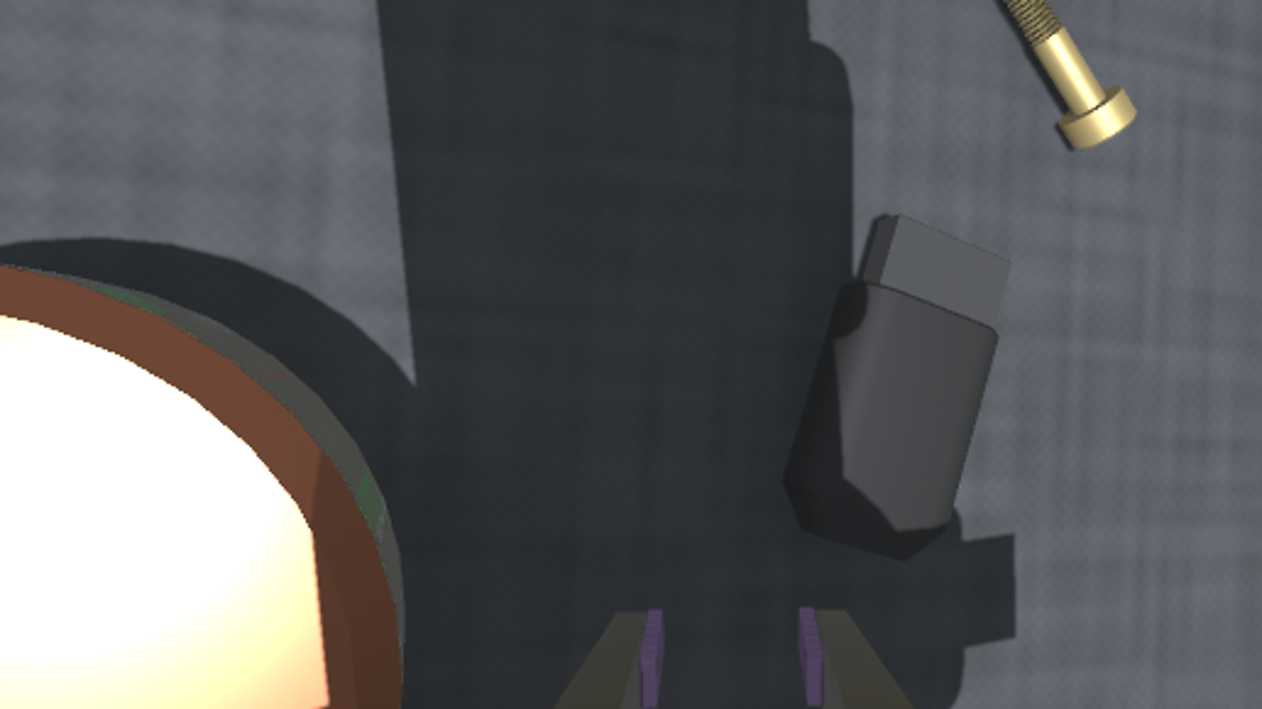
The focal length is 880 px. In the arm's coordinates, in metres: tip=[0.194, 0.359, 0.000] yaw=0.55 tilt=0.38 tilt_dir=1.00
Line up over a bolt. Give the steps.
Bolt: at (1055, 50)
Where the gripper would land: (709, 609)
Gap right in the image ≈ 0.059 m
Gap up in the image ≈ 0.087 m
Image right, in the arm's axes = (cos(yaw), sin(yaw)) = (cos(0.55), sin(0.55)) = (0.853, 0.523)
Image up, in the arm's axes = (-sin(yaw), cos(yaw)) = (-0.523, 0.853)
Move = gap right × image right + gap up × image up = 0.059 × (0.853, 0.523) + 0.087 × (-0.523, 0.853) = (0.005, 0.105) m
New position = tip + move = (0.194, 0.359) + (0.005, 0.105) = (0.199, 0.464) m
Length of the move = √(0.005² + 0.105²) = 0.105 m
Already lined up (within 0.02 m)? 0.105 ≥ 0.02, so no
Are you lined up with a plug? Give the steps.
Plug: at (896, 392)
Where the gripper would land: (709, 609)
Gap right in the image ≈ 0.024 m
Gap up in the image ≈ 0.032 m
Image right, in the arm's axes = (cos(yaw), sin(yaw)) = (cos(0.55), sin(0.55)) = (0.853, 0.523)
Image up, in the arm's axes = (-sin(yaw), cos(yaw)) = (-0.523, 0.853)
Move = gap right × image right + gap up × image up = 0.024 × (0.853, 0.523) + 0.032 × (-0.523, 0.853) = (0.004, 0.040) m
New position = tip + move = (0.194, 0.359) + (0.004, 0.040) = (0.198, 0.399) m
Length of the move = √(0.004² + 0.040²) = 0.040 m
Lined up (within 0.02 m)? 0.040 ≥ 0.02, so no
